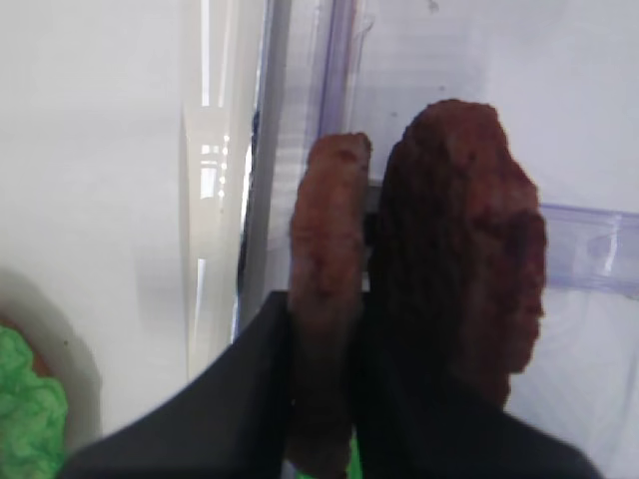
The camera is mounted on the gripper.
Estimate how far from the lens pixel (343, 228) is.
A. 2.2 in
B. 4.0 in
B. 4.0 in
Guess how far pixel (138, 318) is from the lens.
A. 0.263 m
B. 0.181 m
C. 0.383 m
B. 0.181 m
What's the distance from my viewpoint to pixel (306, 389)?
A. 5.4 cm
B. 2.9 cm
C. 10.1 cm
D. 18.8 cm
C. 10.1 cm
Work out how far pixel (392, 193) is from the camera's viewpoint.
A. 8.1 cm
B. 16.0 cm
B. 16.0 cm
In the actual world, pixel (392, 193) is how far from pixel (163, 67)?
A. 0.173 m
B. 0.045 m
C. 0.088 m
C. 0.088 m
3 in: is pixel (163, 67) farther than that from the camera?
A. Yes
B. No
A. Yes
